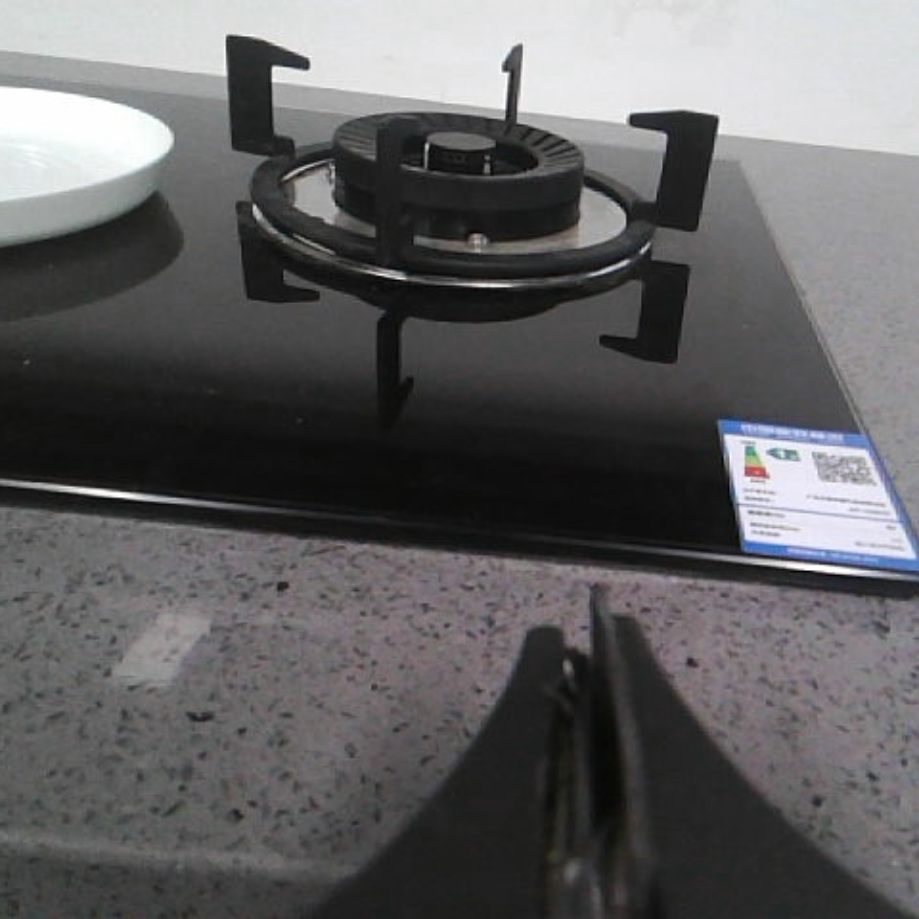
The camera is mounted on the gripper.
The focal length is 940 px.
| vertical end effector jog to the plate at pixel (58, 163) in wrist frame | 37 millimeters up. |
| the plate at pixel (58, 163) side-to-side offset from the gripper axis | 228 millimeters to the left. |
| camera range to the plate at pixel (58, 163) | 414 millimeters. |
